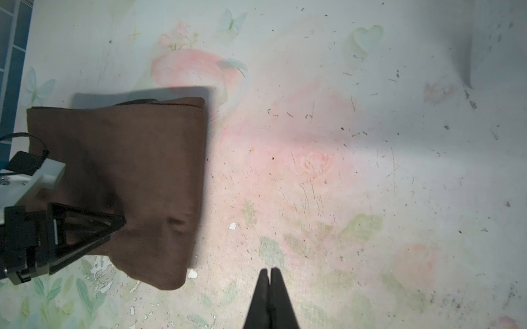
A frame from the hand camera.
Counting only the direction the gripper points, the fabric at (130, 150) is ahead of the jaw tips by 21.4 cm.
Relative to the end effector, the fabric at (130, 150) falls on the left.
